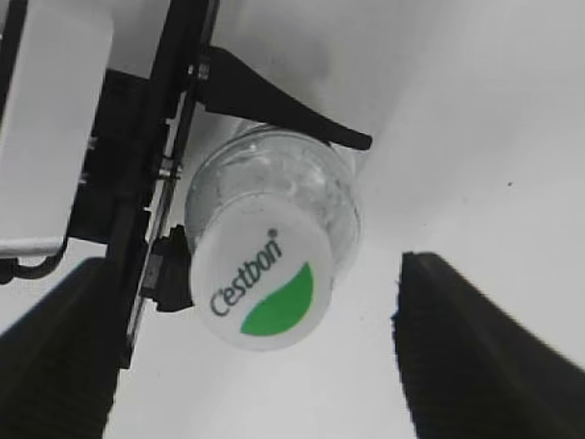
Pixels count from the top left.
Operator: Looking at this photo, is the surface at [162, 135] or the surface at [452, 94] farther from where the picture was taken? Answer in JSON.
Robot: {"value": "surface at [452, 94]"}
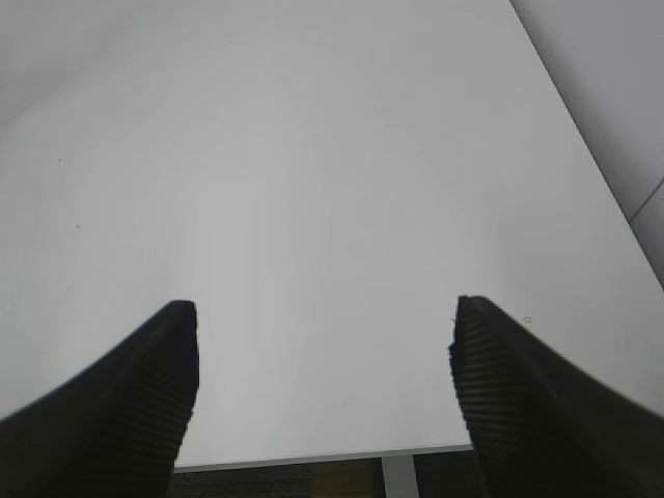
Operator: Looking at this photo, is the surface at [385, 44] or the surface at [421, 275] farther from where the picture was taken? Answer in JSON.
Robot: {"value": "surface at [385, 44]"}
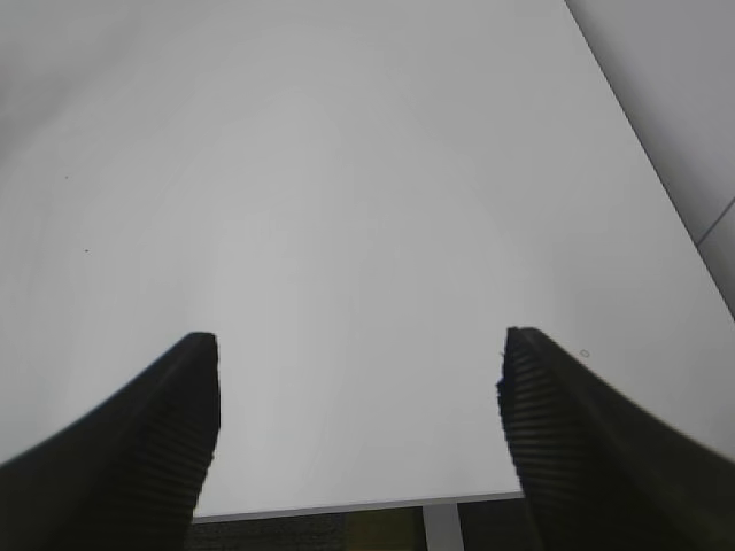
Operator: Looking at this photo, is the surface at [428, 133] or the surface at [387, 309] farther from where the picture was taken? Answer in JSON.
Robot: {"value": "surface at [428, 133]"}
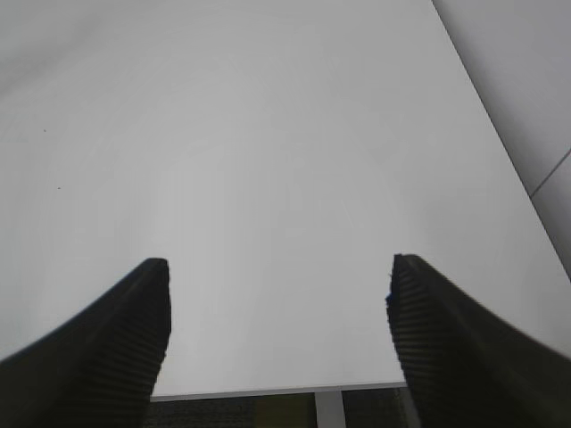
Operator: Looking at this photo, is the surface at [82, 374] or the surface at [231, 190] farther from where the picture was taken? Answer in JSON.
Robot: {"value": "surface at [231, 190]"}
